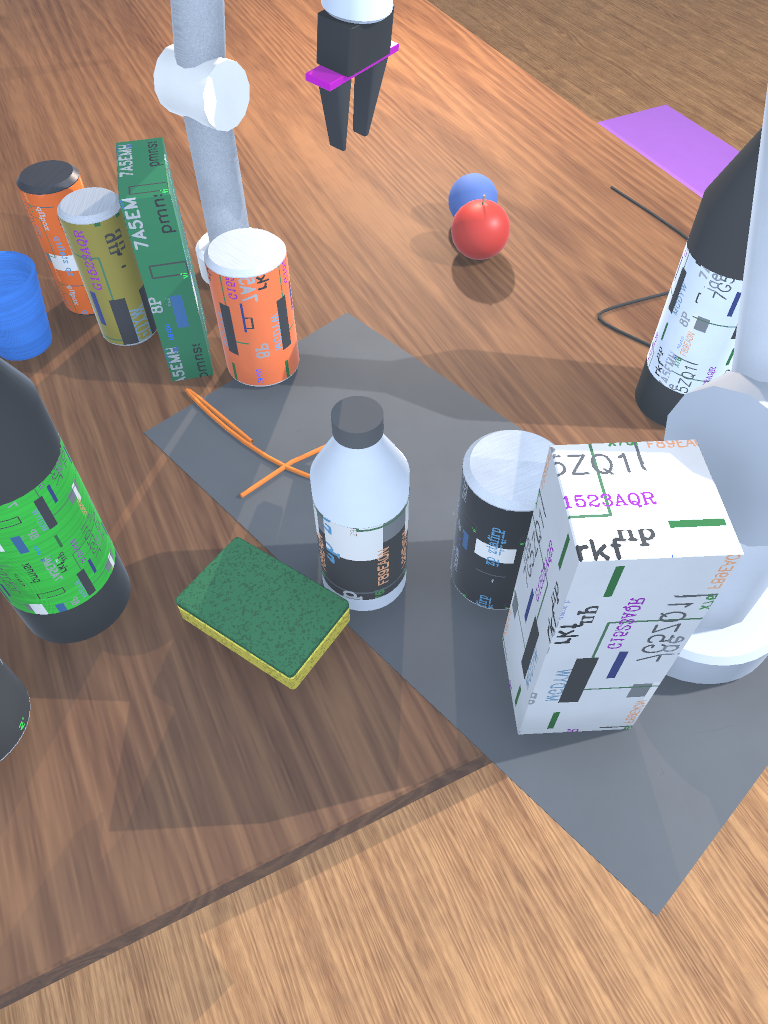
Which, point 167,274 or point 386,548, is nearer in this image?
point 386,548

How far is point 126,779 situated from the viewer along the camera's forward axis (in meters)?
0.47

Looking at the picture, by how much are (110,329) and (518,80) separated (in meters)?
0.73

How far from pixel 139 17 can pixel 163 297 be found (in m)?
0.89

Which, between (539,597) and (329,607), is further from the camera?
(329,607)

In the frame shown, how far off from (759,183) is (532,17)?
3.31 meters

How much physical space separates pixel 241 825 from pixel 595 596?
25.5 cm

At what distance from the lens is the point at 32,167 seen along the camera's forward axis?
0.66 metres

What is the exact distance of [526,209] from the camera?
0.86 meters

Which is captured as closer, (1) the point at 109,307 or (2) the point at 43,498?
(2) the point at 43,498

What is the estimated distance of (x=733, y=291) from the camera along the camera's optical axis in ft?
1.77

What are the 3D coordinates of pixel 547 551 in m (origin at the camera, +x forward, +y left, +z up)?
(0.384, -0.083, -0.020)

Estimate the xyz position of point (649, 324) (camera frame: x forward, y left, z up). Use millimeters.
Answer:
(737, -258, 183)

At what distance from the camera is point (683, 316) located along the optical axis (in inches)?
22.70

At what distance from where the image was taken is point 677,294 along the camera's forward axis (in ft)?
1.89

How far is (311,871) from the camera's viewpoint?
1.09m

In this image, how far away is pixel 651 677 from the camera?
42.6cm
